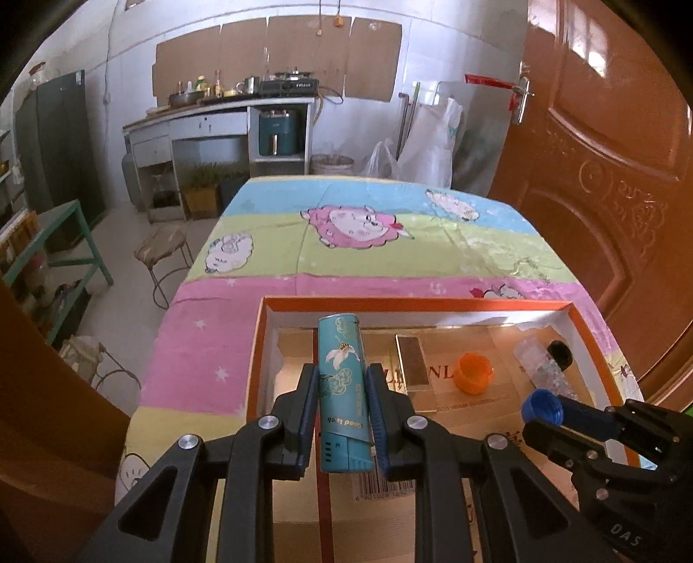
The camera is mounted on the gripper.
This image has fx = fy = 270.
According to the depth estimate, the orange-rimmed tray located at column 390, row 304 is 18.6 cm from the camera.
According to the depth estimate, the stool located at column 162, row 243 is 87.9 cm from the camera.
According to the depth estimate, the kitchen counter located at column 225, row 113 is 102.7 cm from the camera.
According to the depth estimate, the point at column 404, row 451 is 7.1 cm from the camera.
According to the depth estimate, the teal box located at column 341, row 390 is 11.7 cm from the camera.
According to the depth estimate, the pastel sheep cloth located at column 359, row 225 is 31.5 cm from the camera.
